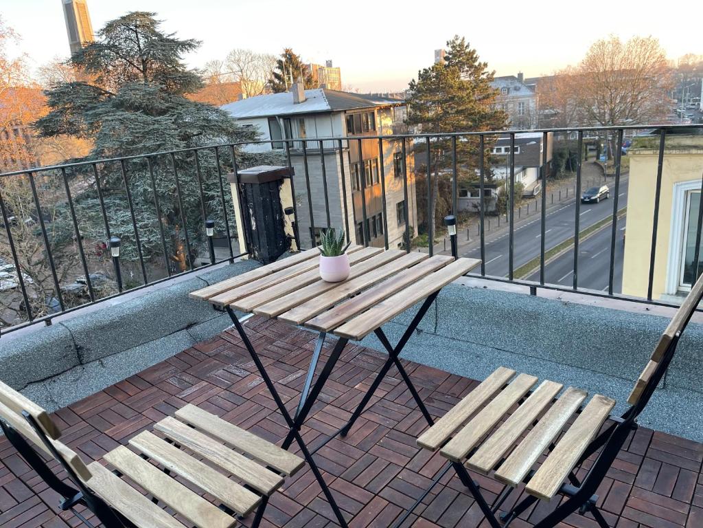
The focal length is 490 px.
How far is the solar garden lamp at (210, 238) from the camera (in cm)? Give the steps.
Edge pixels: (210, 219), (211, 263)
Physical size ≈ 31.3 cm
Size in pixels = sqrt((211 - 210)^2 + (263 - 219)^2) = 44 px
Depth = focal length * physical size / size in pixels = 490 * 31.3 / 44 = 348.6 cm
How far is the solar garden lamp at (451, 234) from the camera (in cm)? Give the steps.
Edge pixels: (451, 214), (454, 258)
Physical size ≈ 24.9 cm
Size in pixels = sqrt((454 - 451)^2 + (258 - 214)^2) = 44 px
Depth = focal length * physical size / size in pixels = 490 * 24.9 / 44 = 277.3 cm
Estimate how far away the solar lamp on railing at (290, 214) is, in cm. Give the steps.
Edge pixels: (288, 206), (296, 250)
Physical size ≈ 34.6 cm
Size in pixels = sqrt((296 - 288)^2 + (250 - 206)^2) = 45 px
Depth = focal length * physical size / size in pixels = 490 * 34.6 / 45 = 376.8 cm
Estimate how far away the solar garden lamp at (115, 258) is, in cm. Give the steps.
Edge pixels: (116, 236), (119, 291)
Physical size ≈ 34.3 cm
Size in pixels = sqrt((119 - 116)^2 + (291 - 236)^2) = 55 px
Depth = focal length * physical size / size in pixels = 490 * 34.3 / 55 = 305.6 cm
